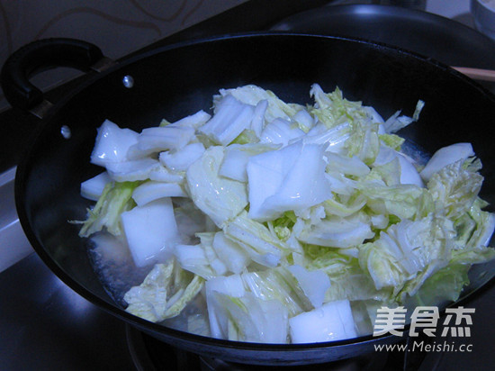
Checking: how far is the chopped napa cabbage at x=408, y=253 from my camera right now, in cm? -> 49.6 centimeters
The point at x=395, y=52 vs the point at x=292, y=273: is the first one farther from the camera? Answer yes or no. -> yes
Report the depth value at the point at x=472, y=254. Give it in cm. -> 50.3 centimeters
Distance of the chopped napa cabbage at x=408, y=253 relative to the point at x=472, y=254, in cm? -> 4.6 centimeters
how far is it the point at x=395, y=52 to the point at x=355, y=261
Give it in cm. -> 20.5 centimeters
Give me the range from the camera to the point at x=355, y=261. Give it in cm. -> 52.3 centimeters
